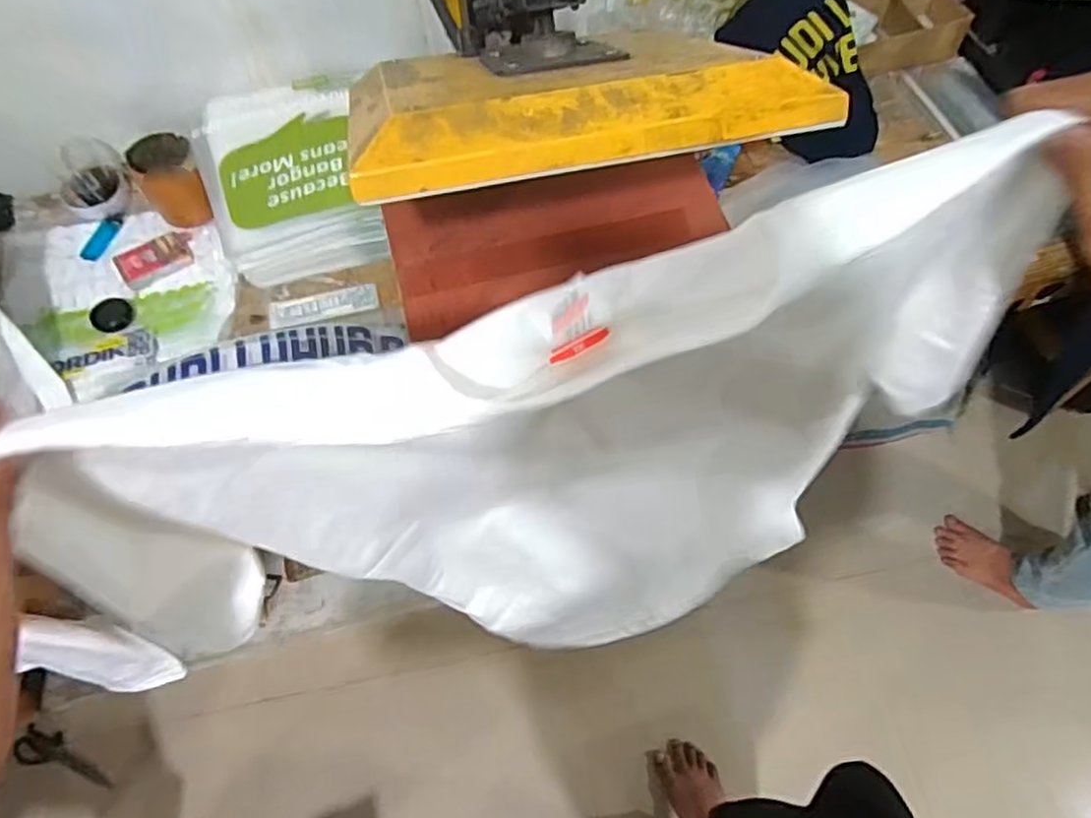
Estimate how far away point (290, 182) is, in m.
0.91
